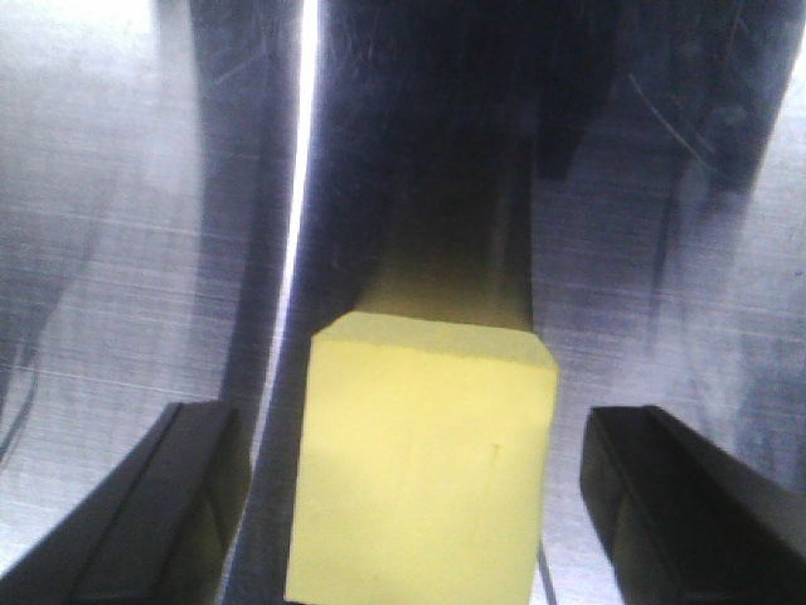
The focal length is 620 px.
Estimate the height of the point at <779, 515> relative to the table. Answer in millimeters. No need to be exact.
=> 117 mm
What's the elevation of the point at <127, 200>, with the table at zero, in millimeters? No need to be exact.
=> 0 mm
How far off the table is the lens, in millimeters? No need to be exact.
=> 195 mm
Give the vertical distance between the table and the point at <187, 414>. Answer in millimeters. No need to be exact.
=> 98 mm
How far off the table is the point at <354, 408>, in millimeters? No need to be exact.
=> 62 mm
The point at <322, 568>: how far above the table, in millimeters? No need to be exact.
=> 62 mm
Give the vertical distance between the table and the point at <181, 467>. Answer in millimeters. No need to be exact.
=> 111 mm
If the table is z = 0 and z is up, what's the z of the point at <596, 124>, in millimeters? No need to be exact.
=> 0 mm
